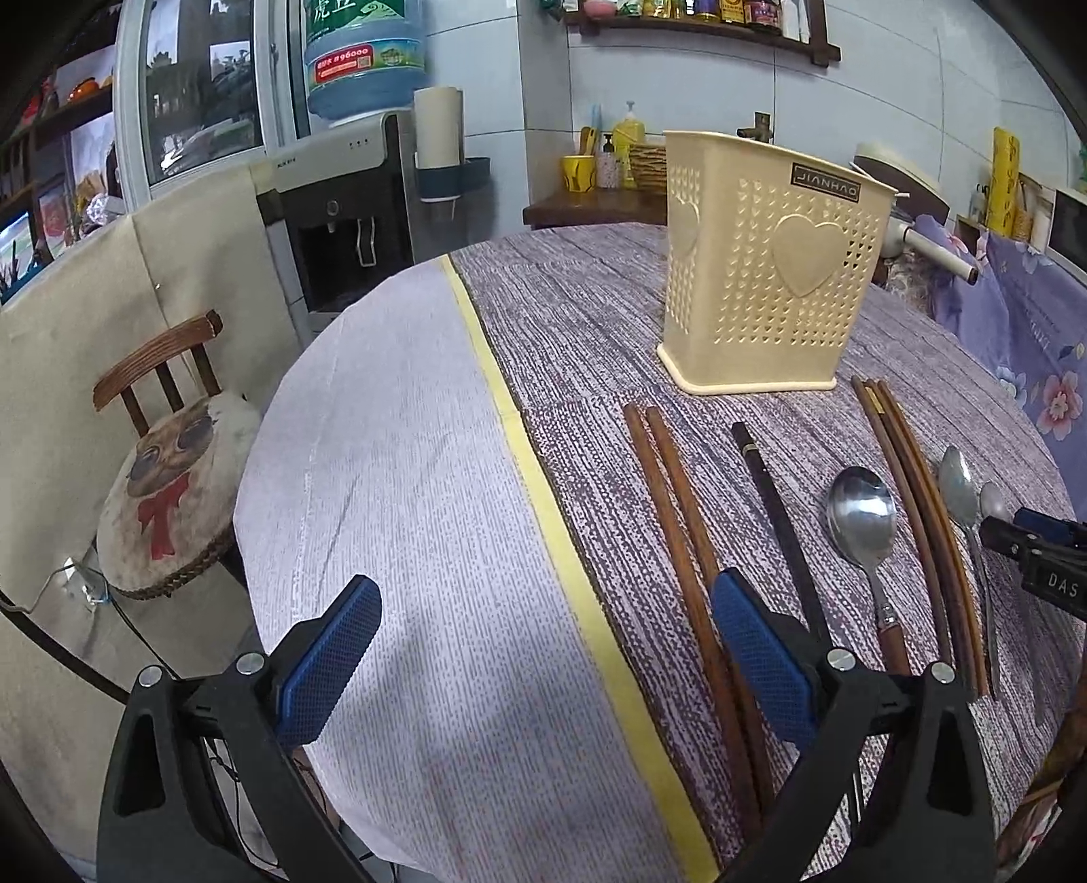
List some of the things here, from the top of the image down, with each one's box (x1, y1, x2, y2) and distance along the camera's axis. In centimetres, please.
1. paper towel roll: [414, 86, 463, 169], 52.5 cm
2. yellow soap bottle: [612, 101, 645, 190], 86.7 cm
3. cream plastic basket: [658, 132, 895, 395], 17.7 cm
4. wicker basket: [629, 144, 668, 194], 69.6 cm
5. yellow cup: [561, 156, 596, 193], 90.4 cm
6. brown wooden chopstick: [623, 403, 763, 843], 12.2 cm
7. black chopstick: [732, 422, 831, 644], 13.6 cm
8. metal spoon: [827, 467, 910, 675], 14.6 cm

